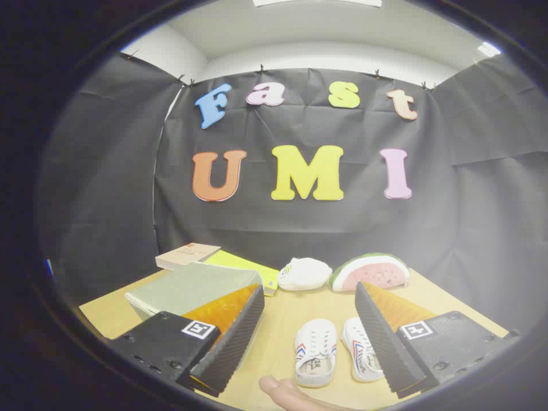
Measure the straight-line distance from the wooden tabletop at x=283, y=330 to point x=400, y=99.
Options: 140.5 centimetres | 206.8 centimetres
140.5 centimetres
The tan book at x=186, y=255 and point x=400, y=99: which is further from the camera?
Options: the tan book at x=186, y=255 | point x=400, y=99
point x=400, y=99
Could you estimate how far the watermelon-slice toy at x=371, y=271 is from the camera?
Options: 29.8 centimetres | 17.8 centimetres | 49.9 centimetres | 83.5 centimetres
49.9 centimetres
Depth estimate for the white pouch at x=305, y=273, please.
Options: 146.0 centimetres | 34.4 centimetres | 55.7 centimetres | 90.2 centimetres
55.7 centimetres
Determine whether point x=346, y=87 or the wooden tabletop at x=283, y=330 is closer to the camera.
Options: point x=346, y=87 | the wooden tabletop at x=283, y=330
the wooden tabletop at x=283, y=330
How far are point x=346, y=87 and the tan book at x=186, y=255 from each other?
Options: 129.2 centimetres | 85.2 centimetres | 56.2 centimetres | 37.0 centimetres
129.2 centimetres
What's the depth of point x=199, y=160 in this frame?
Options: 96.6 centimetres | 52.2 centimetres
96.6 centimetres
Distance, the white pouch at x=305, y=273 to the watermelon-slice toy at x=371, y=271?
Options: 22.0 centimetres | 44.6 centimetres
22.0 centimetres
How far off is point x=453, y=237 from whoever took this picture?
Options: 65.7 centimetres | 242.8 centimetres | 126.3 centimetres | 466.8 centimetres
65.7 centimetres
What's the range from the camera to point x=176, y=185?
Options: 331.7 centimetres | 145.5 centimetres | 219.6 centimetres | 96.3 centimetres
96.3 centimetres
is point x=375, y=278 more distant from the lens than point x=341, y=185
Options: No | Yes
No
